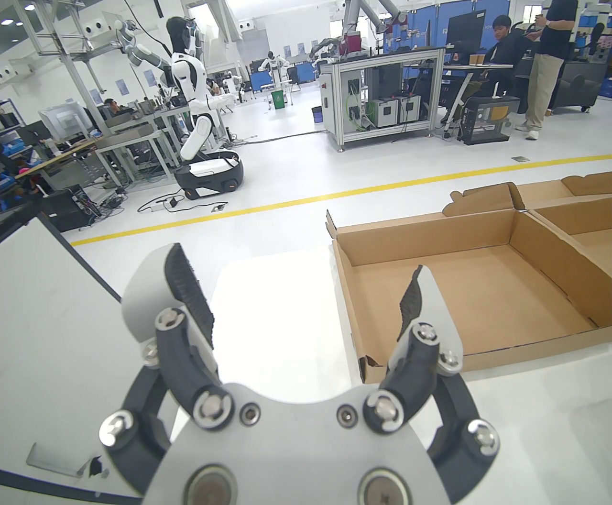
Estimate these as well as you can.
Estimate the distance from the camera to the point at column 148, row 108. 3.30m
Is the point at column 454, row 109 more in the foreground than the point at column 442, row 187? No
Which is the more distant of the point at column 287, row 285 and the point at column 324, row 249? The point at column 324, row 249
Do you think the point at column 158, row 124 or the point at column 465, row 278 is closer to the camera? The point at column 465, row 278
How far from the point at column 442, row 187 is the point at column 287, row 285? 2.05m
